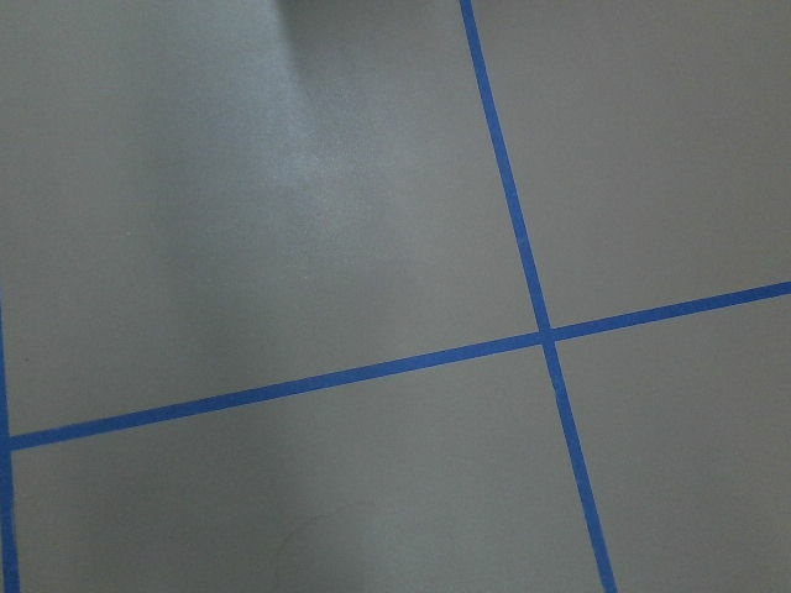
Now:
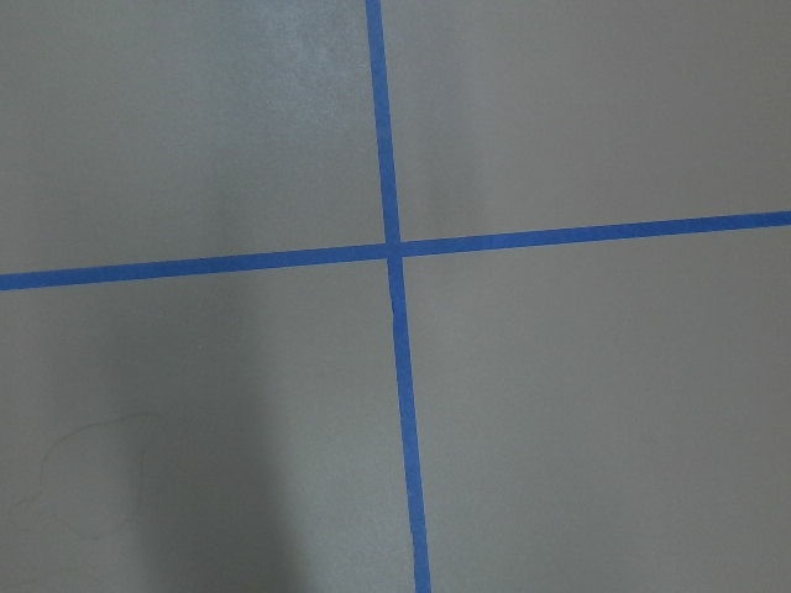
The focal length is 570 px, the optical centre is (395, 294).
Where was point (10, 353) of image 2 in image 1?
[236, 463]
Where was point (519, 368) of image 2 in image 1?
[667, 427]
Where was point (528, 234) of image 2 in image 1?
[653, 310]
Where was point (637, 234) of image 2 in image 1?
[742, 300]
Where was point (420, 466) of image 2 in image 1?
[598, 525]
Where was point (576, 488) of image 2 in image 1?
[735, 530]
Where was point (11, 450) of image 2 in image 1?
[244, 550]
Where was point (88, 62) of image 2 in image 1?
[279, 211]
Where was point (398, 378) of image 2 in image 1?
[566, 447]
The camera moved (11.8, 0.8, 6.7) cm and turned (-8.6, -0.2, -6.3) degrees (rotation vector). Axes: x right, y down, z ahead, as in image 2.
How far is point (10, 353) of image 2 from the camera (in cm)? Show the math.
In image 1: (236, 463)
Lens distortion: small
Corrected for the turn = (236, 463) rotated by (8.6, 0.2, 6.3) degrees = (230, 356)
Parallax in x = 230 − 10 = 220 px
Pixels from centre = 230 − 395 = -165 px
Depth = (focal length × move right − pixels from centre × move ahead) ÷ parallax = (570 × 11.8 − (-165) × 6.7) ÷ 220 = (6726 − (-1105.5)) ÷ 220 = 7831.5 ÷ 220 = 35.6 cm
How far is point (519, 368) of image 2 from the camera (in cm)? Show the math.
In image 1: (667, 427)
Lens distortion: small
Corrected for the turn = (667, 427) rotated by (8.6, 0.2, 6.3) degrees = (651, 368)
Parallax in x = 651 − 519 = 132 px
Pixels from centre = 651 − 395 = 256 px
Depth = (focal length × move right − pixels from centre × move ahead) ÷ parallax = (570 × 11.8 − 256 × 6.7) ÷ 132 = (6726 − 1715.2) ÷ 132 = 5010.8 ÷ 132 = 38.0 cm
